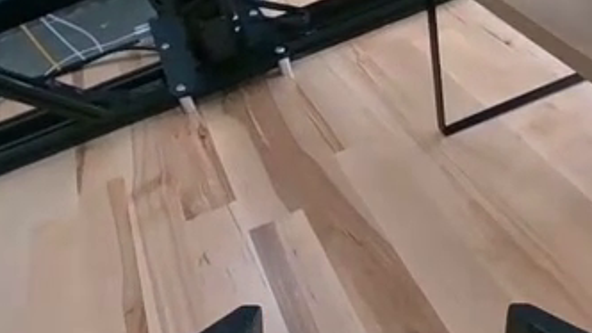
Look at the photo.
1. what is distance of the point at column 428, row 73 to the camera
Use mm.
About 559 mm
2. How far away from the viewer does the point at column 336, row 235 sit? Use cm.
About 42.2 cm
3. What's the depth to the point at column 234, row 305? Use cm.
About 39.6 cm
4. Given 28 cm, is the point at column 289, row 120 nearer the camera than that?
No
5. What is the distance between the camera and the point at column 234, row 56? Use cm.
About 61.7 cm
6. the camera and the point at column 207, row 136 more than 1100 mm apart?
No
